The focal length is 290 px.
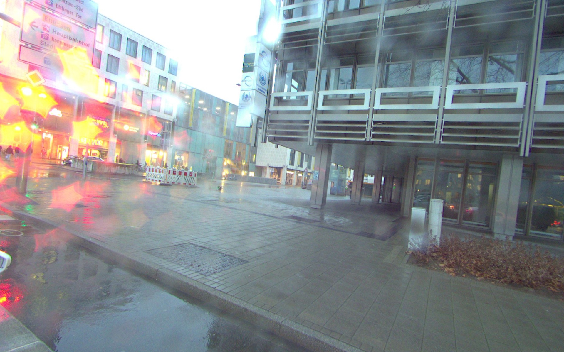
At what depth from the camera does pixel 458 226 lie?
522 inches

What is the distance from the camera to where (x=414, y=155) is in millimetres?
14505

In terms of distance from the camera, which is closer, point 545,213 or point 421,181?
point 421,181

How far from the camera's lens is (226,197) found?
50.1ft

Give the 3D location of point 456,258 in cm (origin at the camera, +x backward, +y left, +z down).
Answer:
(-557, -332, 138)

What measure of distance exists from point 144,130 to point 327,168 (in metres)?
43.7

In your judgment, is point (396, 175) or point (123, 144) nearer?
point (396, 175)

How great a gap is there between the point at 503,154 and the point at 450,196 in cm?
349

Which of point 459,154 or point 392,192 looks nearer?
point 459,154

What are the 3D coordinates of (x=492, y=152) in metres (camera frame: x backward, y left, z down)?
(-10.98, -7.93, -1.15)

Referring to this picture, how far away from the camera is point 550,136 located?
9.11m

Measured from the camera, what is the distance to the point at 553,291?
519 cm

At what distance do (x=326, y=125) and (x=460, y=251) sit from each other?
733 centimetres

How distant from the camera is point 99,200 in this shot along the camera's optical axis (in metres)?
9.71

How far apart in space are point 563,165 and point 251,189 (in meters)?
22.2

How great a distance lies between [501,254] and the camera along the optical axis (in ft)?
20.8

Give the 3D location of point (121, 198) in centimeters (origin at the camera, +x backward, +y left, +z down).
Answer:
(-1065, 595, 51)

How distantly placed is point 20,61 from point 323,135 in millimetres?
11188

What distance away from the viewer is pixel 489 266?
5914 millimetres

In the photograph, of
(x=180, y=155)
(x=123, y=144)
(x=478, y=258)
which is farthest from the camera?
(x=123, y=144)

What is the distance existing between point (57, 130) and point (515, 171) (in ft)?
170

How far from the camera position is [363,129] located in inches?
506

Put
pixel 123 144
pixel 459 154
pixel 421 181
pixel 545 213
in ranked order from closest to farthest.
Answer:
pixel 459 154, pixel 421 181, pixel 545 213, pixel 123 144
